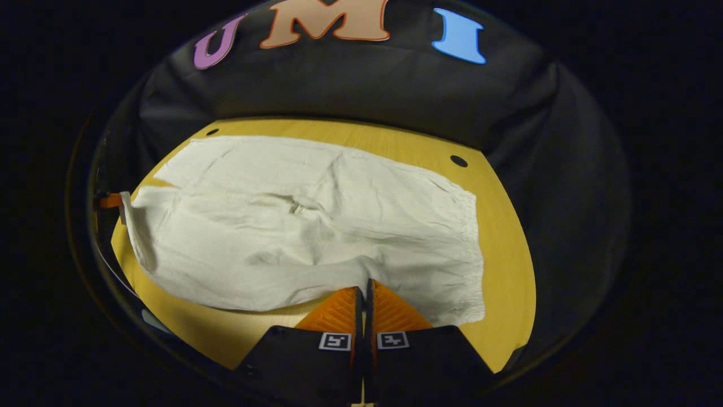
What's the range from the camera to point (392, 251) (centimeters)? Around 22.2 cm.
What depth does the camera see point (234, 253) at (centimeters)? It's 19.0 cm away.
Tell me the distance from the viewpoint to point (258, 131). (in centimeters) 41.2 cm or so.
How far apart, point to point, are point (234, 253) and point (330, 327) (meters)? 0.189 m or so.
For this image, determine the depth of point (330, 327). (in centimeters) Estimated at 7.8 cm.
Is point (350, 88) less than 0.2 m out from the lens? No.
